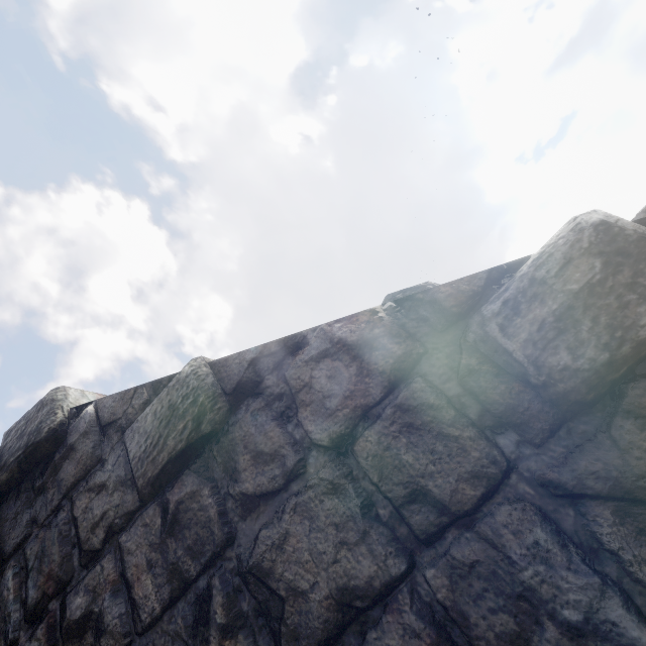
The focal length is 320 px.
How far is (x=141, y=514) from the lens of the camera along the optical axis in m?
1.65

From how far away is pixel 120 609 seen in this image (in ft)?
4.91

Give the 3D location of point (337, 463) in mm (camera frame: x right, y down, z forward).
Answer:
(58, 561, 1287)

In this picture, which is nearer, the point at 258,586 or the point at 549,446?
the point at 549,446

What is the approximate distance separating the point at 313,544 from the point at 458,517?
546 mm

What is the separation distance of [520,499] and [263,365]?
3.81ft

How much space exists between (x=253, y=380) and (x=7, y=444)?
217 cm

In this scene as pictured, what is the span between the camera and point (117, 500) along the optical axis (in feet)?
5.78

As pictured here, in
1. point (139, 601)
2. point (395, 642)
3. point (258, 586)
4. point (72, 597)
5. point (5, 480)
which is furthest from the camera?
point (5, 480)

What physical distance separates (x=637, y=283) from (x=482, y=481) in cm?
79

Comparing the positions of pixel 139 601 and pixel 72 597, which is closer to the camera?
pixel 139 601

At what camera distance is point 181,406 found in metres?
1.72

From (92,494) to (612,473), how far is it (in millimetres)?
2425

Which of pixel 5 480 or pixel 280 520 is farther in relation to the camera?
pixel 5 480

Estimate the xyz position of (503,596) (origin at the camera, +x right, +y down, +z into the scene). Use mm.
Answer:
(519, 786, 930)

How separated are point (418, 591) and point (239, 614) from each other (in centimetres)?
72

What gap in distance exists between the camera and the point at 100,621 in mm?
1523

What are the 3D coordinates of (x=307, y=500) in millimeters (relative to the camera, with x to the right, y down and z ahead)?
(-62, 707, 1289)

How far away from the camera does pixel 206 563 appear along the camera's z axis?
1.39 meters

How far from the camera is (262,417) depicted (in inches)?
60.2

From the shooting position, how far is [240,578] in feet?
4.25

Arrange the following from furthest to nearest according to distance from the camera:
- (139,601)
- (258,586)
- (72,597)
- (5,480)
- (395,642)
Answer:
(5,480) > (72,597) > (139,601) > (258,586) > (395,642)

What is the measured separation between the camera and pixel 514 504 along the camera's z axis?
0.99 meters
